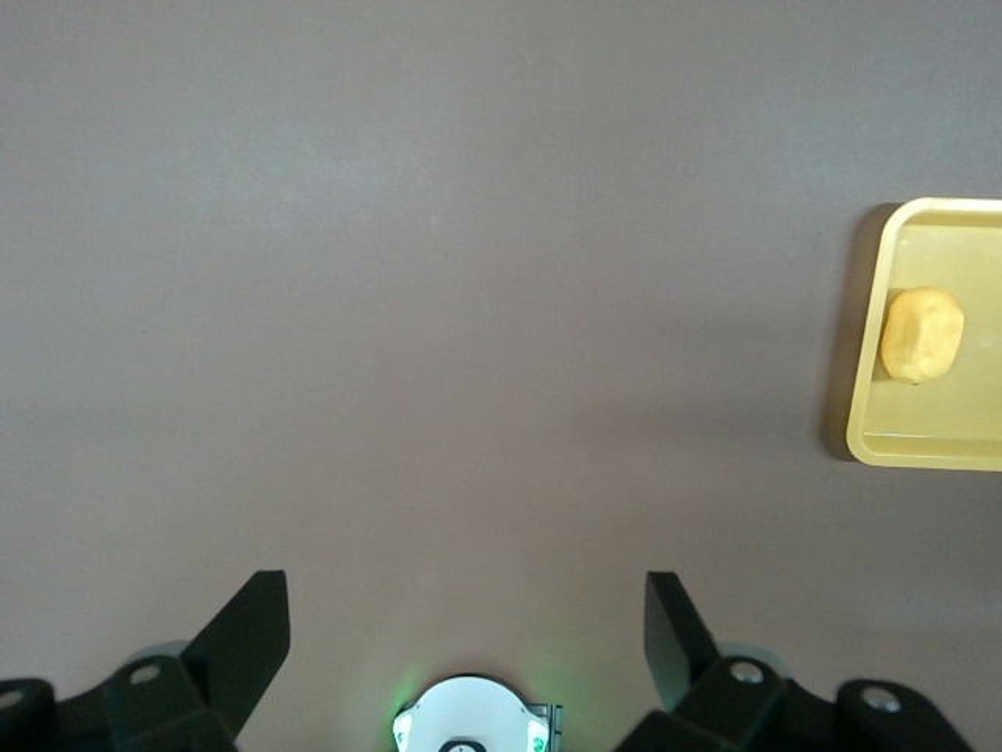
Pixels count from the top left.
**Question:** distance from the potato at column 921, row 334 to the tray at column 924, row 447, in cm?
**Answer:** distance from the potato at column 921, row 334 to the tray at column 924, row 447 is roughly 13.4 cm

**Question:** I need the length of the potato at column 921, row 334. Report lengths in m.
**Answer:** The span of the potato at column 921, row 334 along its longest direction is 0.090 m.

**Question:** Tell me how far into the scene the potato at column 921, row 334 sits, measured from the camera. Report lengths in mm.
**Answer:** The z-distance from the camera to the potato at column 921, row 334 is 565 mm.

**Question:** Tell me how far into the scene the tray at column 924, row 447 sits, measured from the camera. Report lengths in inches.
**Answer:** The depth of the tray at column 924, row 447 is 24.6 in.

